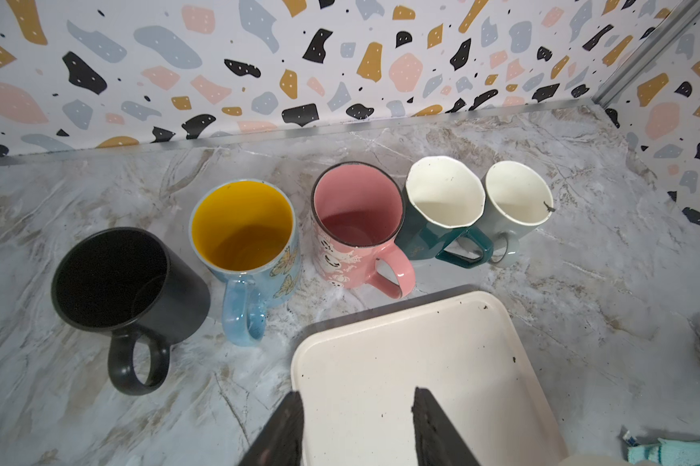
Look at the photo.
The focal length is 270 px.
the dark green mug located at (444, 194) left/right of gripper:
right
depth reading for the pink mug located at (358, 208):
30.9 centimetres
fingertip advance needed to reach the dark green mug located at (444, 194):
24.7 centimetres
